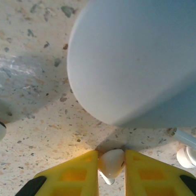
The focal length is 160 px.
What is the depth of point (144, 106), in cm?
4.4
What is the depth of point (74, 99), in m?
0.071
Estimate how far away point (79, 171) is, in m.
0.071
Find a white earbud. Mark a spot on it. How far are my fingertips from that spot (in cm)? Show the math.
Where the fingertips would meet: pixel (111, 158), depth ~ 9.3 cm
White earbud: pixel (111, 162), depth ~ 8.6 cm
Forward = object depth - fingertip depth = 8.6 - 9.3 = -0.7 cm
Right of the fingertips ~ 0.0 cm
Down from the fingertips ~ -0.1 cm
Straight-line distance = sqrt(forward**2 + right**2 + down**2) = sqrt((-0.7)**2 + 0.0**2 + (-0.1)**2) = 0.7 cm
